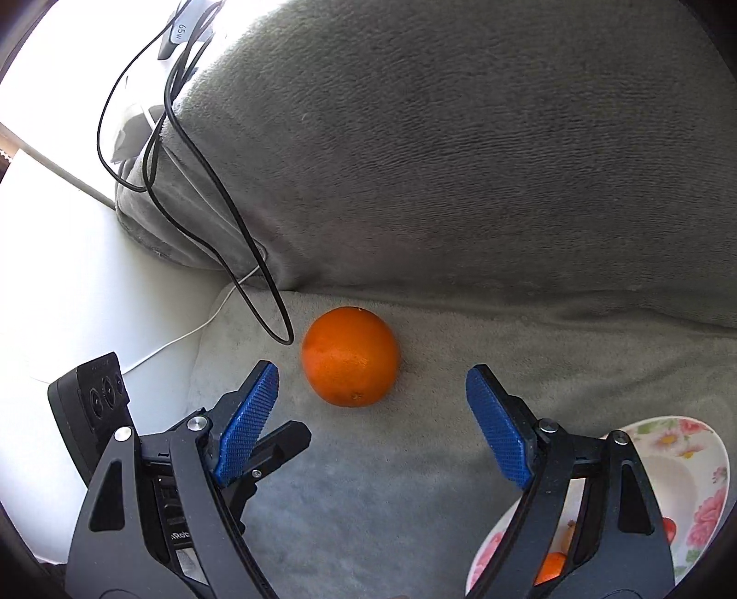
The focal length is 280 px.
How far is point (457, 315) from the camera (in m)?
0.19
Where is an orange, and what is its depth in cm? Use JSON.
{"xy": [351, 356], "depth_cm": 15.7}
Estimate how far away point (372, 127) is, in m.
0.08
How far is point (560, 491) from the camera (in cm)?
4.2
